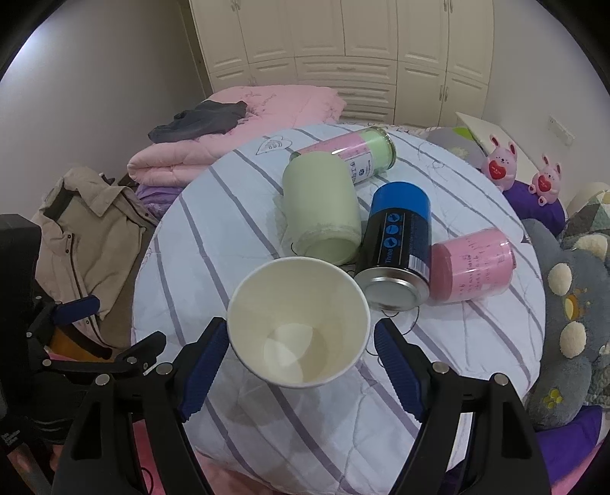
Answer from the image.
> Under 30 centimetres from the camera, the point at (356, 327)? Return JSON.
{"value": true}
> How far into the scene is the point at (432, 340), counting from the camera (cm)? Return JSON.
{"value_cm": 17.6}
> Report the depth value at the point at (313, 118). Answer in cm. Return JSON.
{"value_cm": 92.1}
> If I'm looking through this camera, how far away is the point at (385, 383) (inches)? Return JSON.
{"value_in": 6.4}
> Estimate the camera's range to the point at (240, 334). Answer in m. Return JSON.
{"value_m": 0.121}
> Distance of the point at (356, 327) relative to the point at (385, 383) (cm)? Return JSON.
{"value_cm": 8.3}
